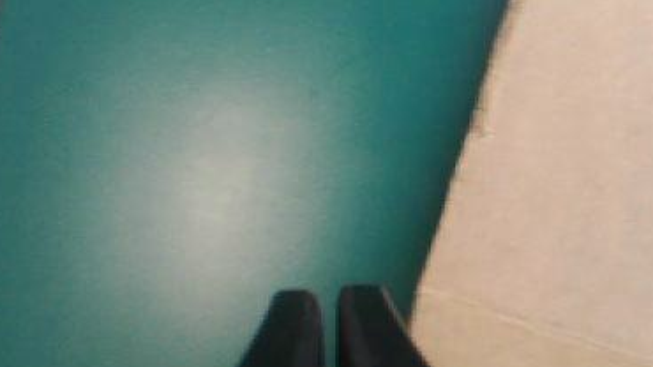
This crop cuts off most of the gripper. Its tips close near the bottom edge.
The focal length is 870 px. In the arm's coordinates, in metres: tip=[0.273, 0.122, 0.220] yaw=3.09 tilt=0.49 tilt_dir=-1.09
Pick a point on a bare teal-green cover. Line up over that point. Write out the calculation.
Bare teal-green cover: pixel (202, 97)
Going straight down, the gripper lands at: (447, 253)
Gap right in the image ≈ -0.076 m
Gap up in the image ≈ 0.049 m
Image right, in the arm's axes = (cos(yaw), sin(yaw)) = (cos(3.09), sin(3.09)) = (-0.999, 0.052)
Image up, in the arm's axes = (-sin(yaw), cos(yaw)) = (-0.052, -0.999)
Move = gap right × image right + gap up × image up = -0.076 × (-0.999, 0.052) + 0.049 × (-0.052, -0.999) = (0.073, -0.053) m
New position = tip + move = (0.273, 0.122) + (0.073, -0.053) = (0.346, 0.069) m
Length of the move = √(0.073² + (-0.053)²) = 0.090 m
Lined up before moving (within 0.02 m)? 0.090 ≥ 0.02, so no
